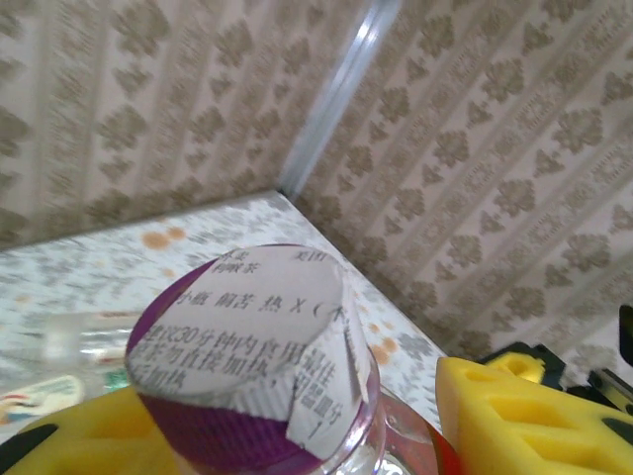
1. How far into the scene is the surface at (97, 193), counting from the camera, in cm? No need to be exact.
about 55 cm
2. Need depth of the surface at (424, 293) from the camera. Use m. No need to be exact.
about 0.80 m
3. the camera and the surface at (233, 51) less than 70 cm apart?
yes
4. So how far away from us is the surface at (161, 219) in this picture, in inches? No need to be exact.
about 26 in
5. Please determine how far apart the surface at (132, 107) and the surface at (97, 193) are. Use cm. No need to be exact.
about 14 cm
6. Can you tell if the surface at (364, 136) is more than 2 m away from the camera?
no
